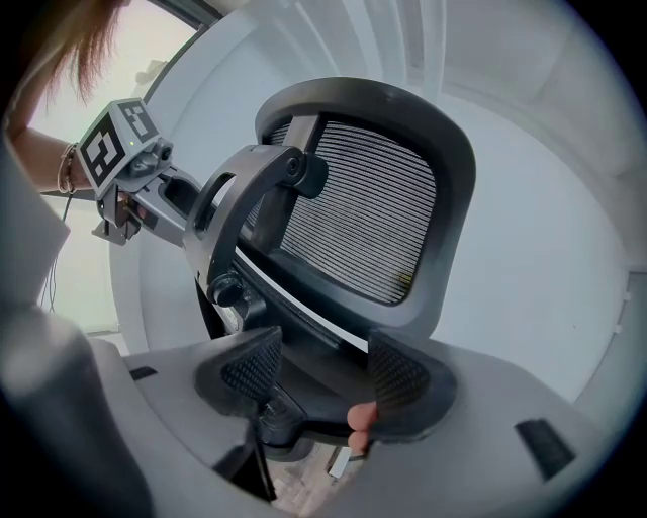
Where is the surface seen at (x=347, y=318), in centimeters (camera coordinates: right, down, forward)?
(1.6, 4.3, 10.2)

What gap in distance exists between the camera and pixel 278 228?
4.77 inches

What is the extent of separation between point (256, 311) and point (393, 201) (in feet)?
0.419

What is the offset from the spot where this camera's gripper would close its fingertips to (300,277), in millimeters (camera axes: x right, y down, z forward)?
(-11, -37, 5)

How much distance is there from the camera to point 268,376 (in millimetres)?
73

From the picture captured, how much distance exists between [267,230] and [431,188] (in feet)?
0.439

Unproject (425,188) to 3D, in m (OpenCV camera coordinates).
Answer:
(0.076, -0.051, 0.097)

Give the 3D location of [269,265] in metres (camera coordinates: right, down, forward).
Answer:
(-0.044, 0.007, 0.119)

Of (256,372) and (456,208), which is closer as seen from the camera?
(256,372)

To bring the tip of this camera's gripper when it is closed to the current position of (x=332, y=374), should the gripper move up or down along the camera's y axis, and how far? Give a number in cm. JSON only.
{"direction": "down", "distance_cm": 3.1}

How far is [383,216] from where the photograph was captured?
106mm

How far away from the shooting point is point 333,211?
0.115 metres

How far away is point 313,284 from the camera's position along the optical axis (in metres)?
0.109

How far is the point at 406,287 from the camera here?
10.4cm

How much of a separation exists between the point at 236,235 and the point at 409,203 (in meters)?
0.124

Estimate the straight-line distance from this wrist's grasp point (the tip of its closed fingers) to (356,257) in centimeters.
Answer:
6.1

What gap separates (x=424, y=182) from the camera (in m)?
0.097

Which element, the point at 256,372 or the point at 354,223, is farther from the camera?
the point at 354,223

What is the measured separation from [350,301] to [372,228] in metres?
0.056

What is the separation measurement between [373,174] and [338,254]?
2.82 inches

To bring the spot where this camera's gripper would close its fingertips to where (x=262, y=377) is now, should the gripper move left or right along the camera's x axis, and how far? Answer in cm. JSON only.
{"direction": "left", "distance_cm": 2.7}

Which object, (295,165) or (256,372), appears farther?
(295,165)

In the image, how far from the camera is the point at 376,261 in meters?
0.110

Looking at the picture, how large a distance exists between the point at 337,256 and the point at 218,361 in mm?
96

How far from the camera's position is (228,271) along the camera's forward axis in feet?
0.315
